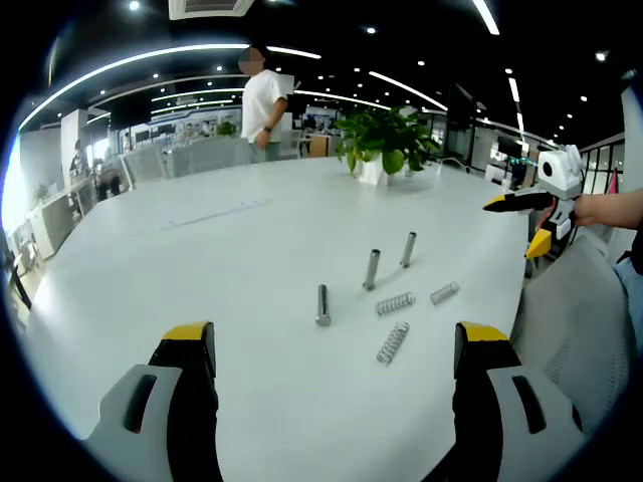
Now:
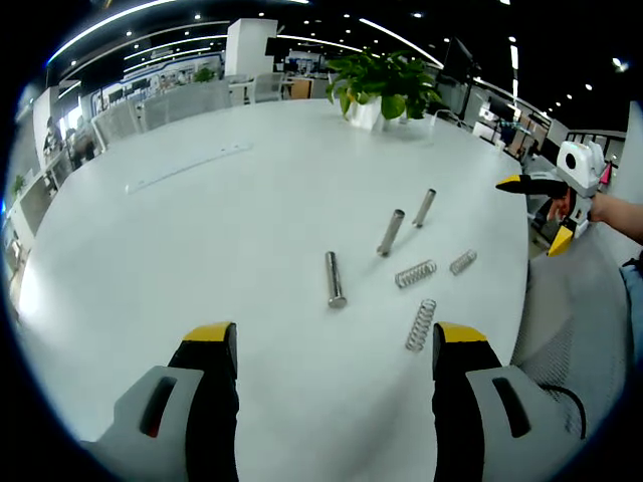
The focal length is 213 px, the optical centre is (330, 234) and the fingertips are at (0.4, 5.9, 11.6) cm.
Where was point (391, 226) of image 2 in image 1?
[371, 264]
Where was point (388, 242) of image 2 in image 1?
[371, 278]
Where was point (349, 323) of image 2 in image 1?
[331, 341]
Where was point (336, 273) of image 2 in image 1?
[325, 301]
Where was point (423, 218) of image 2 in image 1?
[408, 258]
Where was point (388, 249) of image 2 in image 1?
[372, 284]
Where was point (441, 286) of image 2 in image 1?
[419, 313]
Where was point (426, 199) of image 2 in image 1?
[408, 241]
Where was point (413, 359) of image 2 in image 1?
[384, 370]
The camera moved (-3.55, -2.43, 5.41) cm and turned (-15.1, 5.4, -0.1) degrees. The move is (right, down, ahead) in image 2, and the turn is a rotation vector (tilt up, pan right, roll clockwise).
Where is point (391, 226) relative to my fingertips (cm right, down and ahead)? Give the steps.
Match in image 1: (371, 264)
Lens distortion: small
Corrected for the turn = (371, 264) rotated by (15.1, -5.4, 0.1) degrees = (350, 208)
Disparity in x = 350 − 391 = -41 px
Pixels from centre = 350 − 330 = 20 px
Depth = (focal length × move right − pixels from centre × move ahead) ÷ disparity = (213 × (-3.55) − 20 × 5.41) ÷ (-41) = (-756.15 − 108.2) ÷ (-41) = -864.35 ÷ (-41) = 21.1 cm
Right of the camera ≈ 6.2 cm
Down from the camera ≈ -0.8 cm
From the fingertips = (right, down, depth) − fingertips = (6.2, -0.8, 21.1) − (0.4, 5.9, 11.6) = (5.8, -6.7, 9.5) cm
Between the fingers? no
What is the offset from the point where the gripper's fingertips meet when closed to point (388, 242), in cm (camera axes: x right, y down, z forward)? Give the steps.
Match in image 1: (371, 278)
Lens distortion: small
Corrected for the turn = (371, 278) rotated by (15.1, -5.4, 0.1) degrees = (350, 221)
Disparity in x = 350 − 388 = -38 px
Pixels from centre = 350 − 330 = 20 px
Depth = (focal length × move right − pixels from centre × move ahead) ÷ disparity = (213 × (-3.55) − 20 × 5.41) ÷ (-38) = (-756.15 − 108.2) ÷ (-38) = -864.35 ÷ (-38) = 22.7 cm
Right of the camera = (x − centre x) × depth ÷ focal length = (388 − 330) × 22.7 ÷ 213 = 6.2 cm
Down from the camera = (y − centre y) × depth ÷ focal length = (242 − 234) × 22.7 ÷ 213 = 0.9 cm
From the fingertips = (right, down, depth) − fingertips = (6.2, 0.9, 22.7) − (0.4, 5.9, 11.6) = (5.8, -5.0, 11.1) cm
Between the fingers? no
